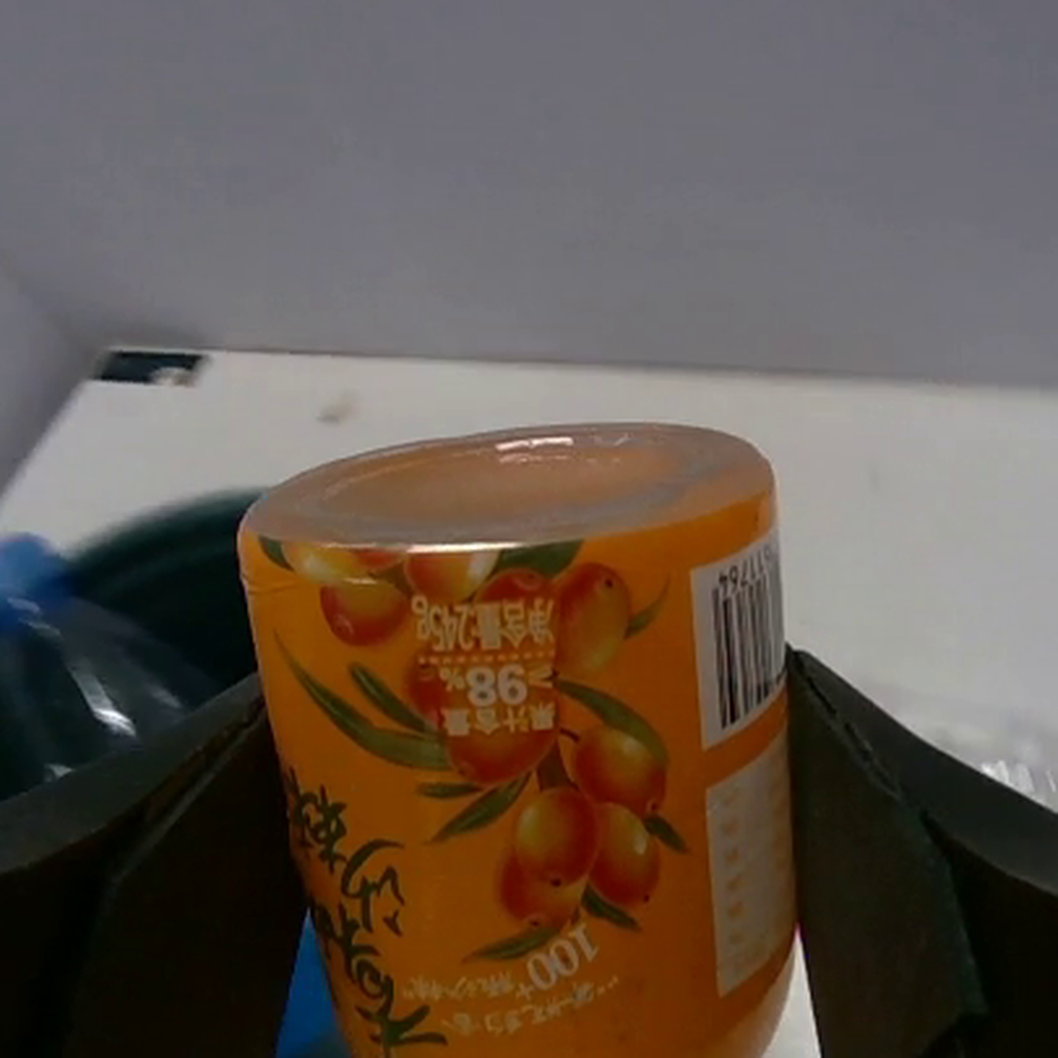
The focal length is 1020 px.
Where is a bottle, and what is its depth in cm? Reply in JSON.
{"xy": [512, 699], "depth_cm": 9.9}
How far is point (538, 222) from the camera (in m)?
0.596
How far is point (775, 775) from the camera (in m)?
0.119
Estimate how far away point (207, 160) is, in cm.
64.5
